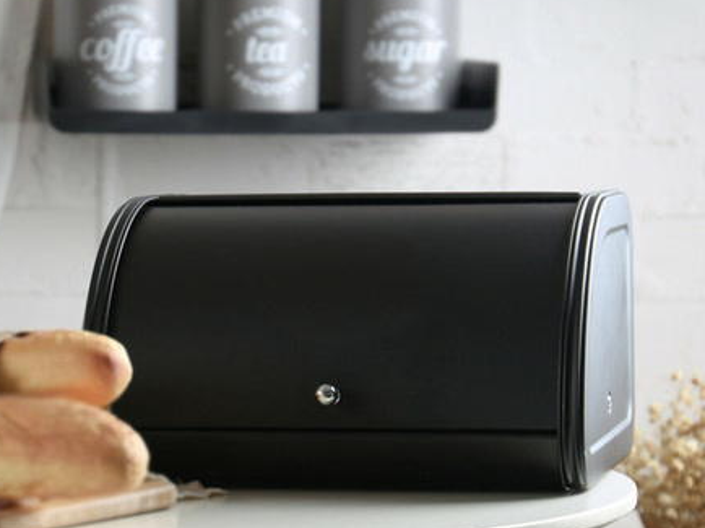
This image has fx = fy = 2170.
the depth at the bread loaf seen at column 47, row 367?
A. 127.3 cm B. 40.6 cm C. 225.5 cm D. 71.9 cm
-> A
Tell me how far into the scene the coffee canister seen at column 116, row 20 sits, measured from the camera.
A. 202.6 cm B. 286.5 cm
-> A
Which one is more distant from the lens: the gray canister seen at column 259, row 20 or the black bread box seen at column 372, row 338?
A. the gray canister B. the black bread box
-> A
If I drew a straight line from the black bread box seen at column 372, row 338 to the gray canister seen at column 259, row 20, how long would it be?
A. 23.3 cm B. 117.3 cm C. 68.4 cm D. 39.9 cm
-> C
